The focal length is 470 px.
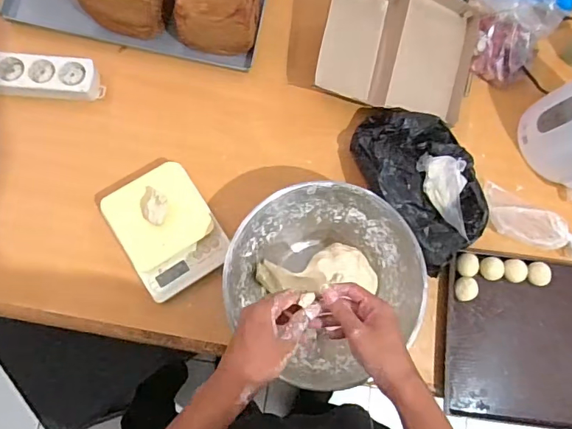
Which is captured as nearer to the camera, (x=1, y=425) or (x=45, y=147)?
(x=45, y=147)

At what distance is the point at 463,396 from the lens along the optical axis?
688 mm

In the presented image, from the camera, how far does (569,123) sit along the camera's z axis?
2.163 feet

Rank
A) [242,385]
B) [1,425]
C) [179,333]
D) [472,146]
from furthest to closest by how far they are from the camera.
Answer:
1. [1,425]
2. [472,146]
3. [179,333]
4. [242,385]

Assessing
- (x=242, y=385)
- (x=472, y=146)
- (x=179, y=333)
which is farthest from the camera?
(x=472, y=146)

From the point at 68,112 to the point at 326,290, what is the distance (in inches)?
19.16

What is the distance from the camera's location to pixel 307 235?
717mm

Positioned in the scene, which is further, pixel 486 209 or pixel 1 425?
pixel 1 425

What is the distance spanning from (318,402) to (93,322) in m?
0.836

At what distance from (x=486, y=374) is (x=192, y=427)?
46.9 centimetres

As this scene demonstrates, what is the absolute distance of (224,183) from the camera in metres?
0.716

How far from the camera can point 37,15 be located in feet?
2.423

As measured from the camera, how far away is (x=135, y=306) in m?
0.690

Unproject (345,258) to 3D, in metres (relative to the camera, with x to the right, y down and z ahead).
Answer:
(0.086, 0.063, 0.676)

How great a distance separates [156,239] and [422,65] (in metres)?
0.490

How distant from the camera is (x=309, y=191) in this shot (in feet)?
2.114

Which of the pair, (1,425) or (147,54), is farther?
(1,425)

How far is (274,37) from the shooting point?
0.761 meters

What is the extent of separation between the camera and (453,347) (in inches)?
27.48

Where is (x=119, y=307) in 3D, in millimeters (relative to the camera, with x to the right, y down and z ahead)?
(-242, 136, 689)

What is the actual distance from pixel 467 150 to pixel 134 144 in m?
0.536

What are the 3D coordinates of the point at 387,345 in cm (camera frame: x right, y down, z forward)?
(10.7, 13.7, 49.2)

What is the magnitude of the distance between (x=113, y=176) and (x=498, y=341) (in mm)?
642
